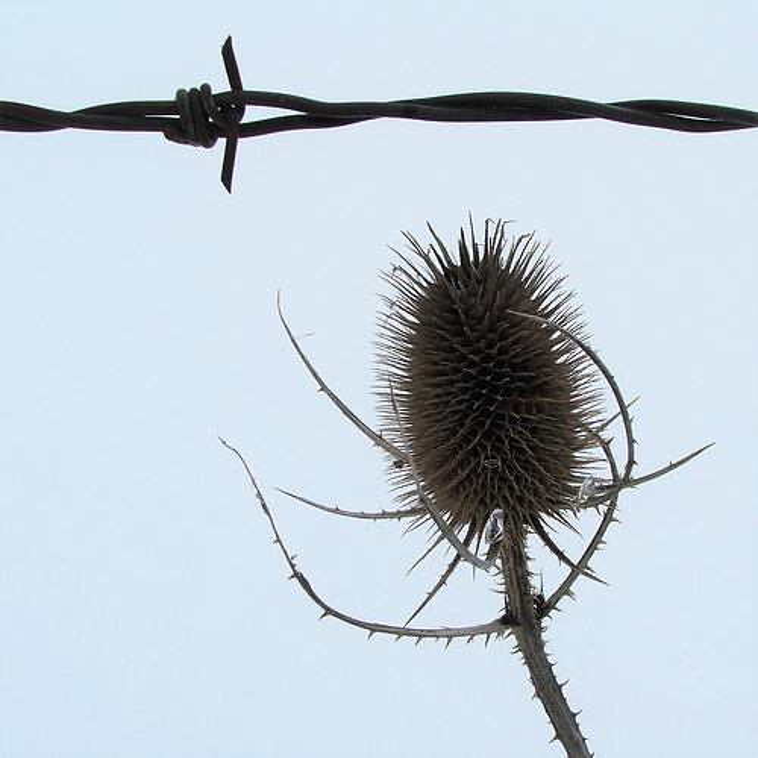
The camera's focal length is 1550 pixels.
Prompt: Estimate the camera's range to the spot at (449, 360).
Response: approximately 0.367 m

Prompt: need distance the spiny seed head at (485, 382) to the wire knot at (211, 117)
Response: approximately 0.093 m

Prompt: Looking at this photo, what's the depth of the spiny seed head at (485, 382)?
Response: approximately 0.366 m

